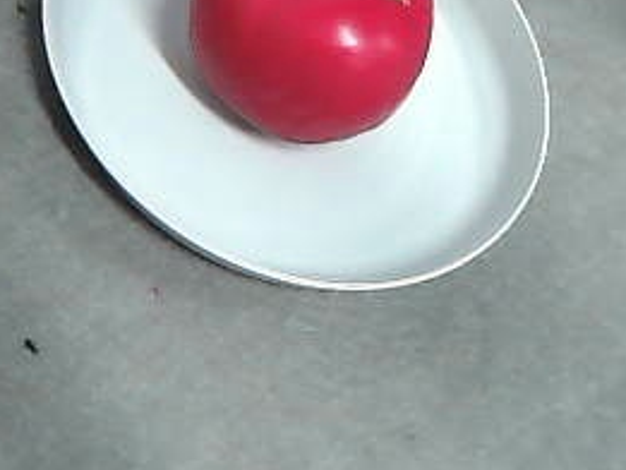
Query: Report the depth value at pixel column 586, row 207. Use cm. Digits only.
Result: 42.4
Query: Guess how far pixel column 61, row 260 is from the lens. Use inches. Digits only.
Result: 13.4
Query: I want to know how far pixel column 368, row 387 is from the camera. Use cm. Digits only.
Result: 35.7
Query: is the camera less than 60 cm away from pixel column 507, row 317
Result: yes
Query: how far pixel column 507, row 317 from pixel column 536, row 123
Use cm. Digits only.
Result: 7.7
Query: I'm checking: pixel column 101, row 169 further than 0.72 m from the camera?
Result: no
